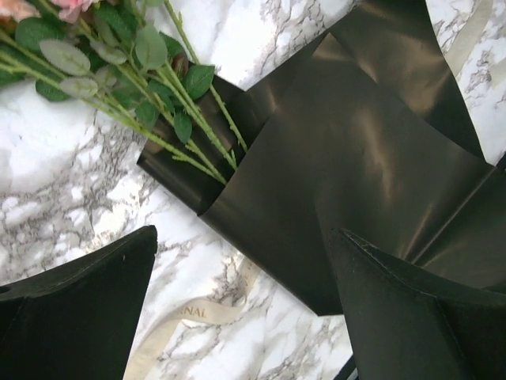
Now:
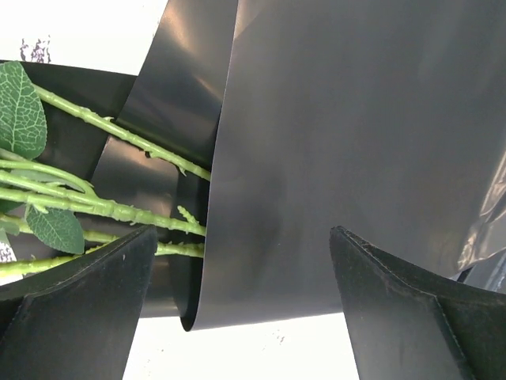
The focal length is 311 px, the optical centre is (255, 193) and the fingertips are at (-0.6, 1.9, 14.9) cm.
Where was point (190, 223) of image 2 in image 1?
[233, 160]
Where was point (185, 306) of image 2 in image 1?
[204, 207]
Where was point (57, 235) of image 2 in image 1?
[180, 131]
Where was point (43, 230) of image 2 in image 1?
[178, 126]
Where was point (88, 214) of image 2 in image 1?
[199, 127]
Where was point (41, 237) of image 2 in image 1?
[175, 128]
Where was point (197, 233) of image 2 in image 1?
[233, 167]
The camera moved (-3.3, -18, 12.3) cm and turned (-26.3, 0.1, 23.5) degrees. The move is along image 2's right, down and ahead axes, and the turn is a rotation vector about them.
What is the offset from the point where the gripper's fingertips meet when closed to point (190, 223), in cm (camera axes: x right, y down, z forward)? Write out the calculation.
Match in image 1: (233, 160)
Lens distortion: small
Without the rotation = (233, 160) rotated by (26.3, -0.1, -23.5) degrees = (183, 16)
Parallax in y = 16 - 223 = -207 px
Pixels from centre = 16 - 193 = -177 px
Depth = (focal length · move down - pixels from centre · move ahead) / parallax = (311 · (-18) - (-177) · 12.3) / (-207) = (-5598 - (-2177.1)) / (-207) = -3420.9 / (-207) = 16.5 cm
Right of the camera = (x - centre x) · depth / focal length = (190 - 255) · 16.5 / 311 = -3.4 cm
Down from the camera = (y - centre y) · depth / focal length = (223 - 193) · 16.5 / 311 = 1.6 cm
Offset = (right, down, depth) - fingertips = (-3.4, 1.6, 16.5) - (-0.6, 1.9, 14.9) = (-2.8, -0.3, 1.6) cm
If I closed now, would that point be between the fingertips? maybe
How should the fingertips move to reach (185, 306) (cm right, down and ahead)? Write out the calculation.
Match in image 1: (204, 207)
Lens distortion: small
Without the rotation = (204, 207) rotated by (26.3, -0.1, -23.5) degrees = (180, 83)
Parallax in y = 83 - 306 = -223 px
Pixels from centre = 83 - 193 = -110 px
Depth = (focal length · move down - pixels from centre · move ahead) / parallax = (311 · (-18) - (-110) · 12.3) / (-223) = (-5598 - (-1353)) / (-223) = -4245 / (-223) = 19.0 cm
Right of the camera = (x - centre x) · depth / focal length = (185 - 255) · 19.0 / 311 = -4.3 cm
Down from the camera = (y - centre y) · depth / focal length = (306 - 193) · 19.0 / 311 = 6.9 cm
Offset = (right, down, depth) - fingertips = (-4.3, 6.9, 19.0) - (-0.6, 1.9, 14.9) = (-3.7, 5.0, 4.1) cm
If I closed now, would that point be between the fingertips? no
